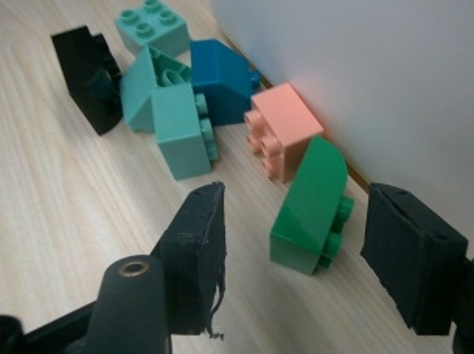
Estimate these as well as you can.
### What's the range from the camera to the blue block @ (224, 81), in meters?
0.161 m

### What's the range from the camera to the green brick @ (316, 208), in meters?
0.125 m

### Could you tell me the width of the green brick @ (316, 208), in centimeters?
2.5 cm

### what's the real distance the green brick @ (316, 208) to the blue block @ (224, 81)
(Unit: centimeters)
7.9 cm

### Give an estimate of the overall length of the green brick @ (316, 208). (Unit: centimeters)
4.9 cm

